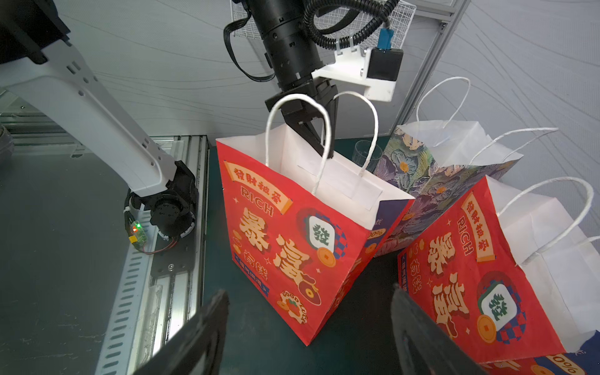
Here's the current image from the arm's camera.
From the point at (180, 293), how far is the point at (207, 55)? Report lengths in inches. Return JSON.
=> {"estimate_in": 19.9}
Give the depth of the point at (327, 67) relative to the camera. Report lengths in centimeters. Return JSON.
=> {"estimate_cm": 24.8}
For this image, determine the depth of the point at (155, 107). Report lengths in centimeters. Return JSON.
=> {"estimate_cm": 57.6}
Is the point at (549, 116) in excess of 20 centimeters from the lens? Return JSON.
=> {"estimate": true}
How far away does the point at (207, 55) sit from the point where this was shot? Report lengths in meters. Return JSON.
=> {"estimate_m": 0.524}
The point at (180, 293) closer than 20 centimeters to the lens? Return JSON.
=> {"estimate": false}
